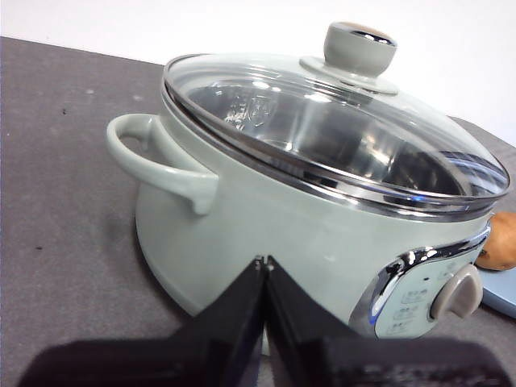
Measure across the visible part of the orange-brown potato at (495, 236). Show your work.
Physical size ≈ 6.2 cm
Endpoints: (495, 214), (495, 269)
Size in pixels = 269 - 214 = 55 px
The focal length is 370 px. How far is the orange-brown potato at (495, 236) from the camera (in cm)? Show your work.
Depth = focal length × physical size / size in pixels = 370 × 6.2 / 55 = 41.7 cm
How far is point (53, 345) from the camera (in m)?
0.213
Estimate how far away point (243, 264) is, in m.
0.193
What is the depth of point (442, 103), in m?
0.993
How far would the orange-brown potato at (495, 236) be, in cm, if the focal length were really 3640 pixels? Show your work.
Depth = focal length × physical size / size in pixels = 3640 × 6.2 / 55 = 410.3 cm
